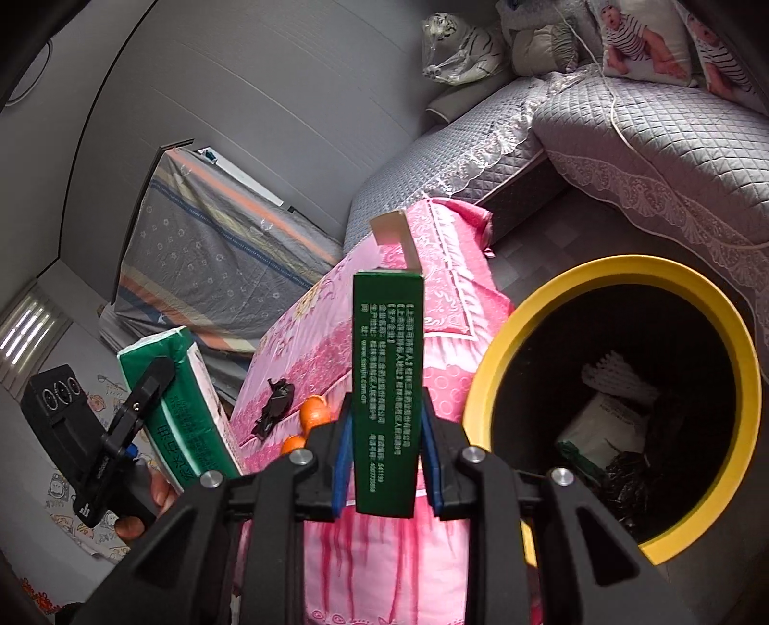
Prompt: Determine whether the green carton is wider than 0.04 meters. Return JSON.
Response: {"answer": false}

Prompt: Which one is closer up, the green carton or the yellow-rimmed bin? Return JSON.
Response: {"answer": "green carton"}

